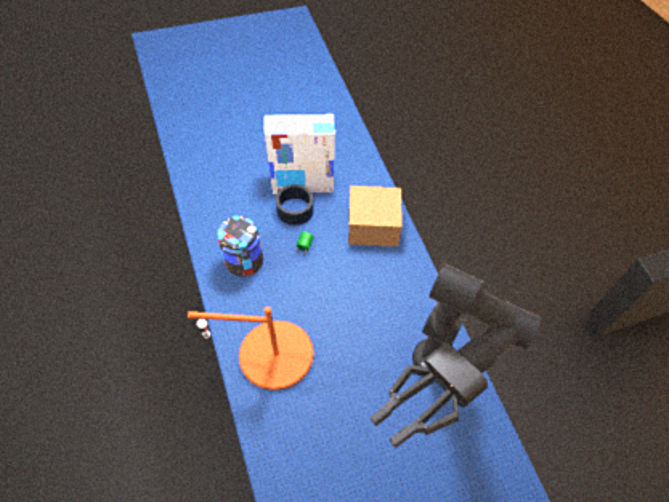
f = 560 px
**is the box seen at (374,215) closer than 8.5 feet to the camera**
Yes.

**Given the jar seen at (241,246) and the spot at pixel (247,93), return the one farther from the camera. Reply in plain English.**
That would be the spot at pixel (247,93).

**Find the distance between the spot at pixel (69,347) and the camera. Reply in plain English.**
Around 6.9 feet.

